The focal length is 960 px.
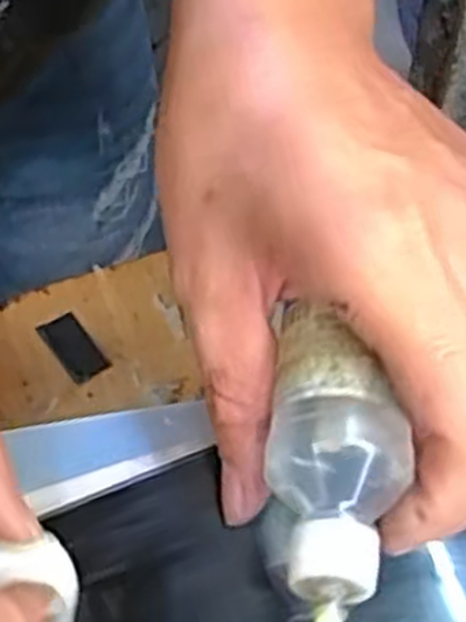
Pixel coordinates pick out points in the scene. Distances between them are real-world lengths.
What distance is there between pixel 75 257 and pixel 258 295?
1.488ft

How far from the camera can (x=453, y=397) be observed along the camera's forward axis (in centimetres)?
20.0

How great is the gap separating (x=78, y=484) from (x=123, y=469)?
1.3 cm

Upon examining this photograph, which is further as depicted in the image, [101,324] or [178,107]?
[101,324]

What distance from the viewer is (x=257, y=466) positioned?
24.3cm

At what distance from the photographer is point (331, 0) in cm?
25.1

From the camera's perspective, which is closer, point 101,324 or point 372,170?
point 372,170

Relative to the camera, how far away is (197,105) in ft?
0.785

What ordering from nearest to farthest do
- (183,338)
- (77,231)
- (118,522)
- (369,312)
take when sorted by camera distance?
(369,312), (118,522), (183,338), (77,231)

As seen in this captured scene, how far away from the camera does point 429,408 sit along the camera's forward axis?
0.204 meters

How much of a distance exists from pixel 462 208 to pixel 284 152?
0.044 metres

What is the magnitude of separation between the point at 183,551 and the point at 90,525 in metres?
0.026

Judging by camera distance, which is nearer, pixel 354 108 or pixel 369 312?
pixel 369 312

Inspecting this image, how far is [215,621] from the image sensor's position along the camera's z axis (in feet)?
0.792

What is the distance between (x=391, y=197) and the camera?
8.44 inches

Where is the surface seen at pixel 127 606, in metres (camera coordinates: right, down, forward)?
(-0.027, 0.075, 0.247)

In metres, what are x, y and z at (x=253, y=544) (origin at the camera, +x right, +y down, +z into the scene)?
(0.005, 0.061, 0.249)

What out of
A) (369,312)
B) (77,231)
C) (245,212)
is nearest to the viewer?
(369,312)

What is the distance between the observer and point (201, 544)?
0.253 m

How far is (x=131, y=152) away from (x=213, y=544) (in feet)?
1.390

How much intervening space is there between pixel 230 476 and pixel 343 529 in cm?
4.5

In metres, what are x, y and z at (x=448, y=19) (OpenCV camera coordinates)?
(0.088, -0.119, 0.386)

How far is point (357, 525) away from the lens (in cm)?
21.0
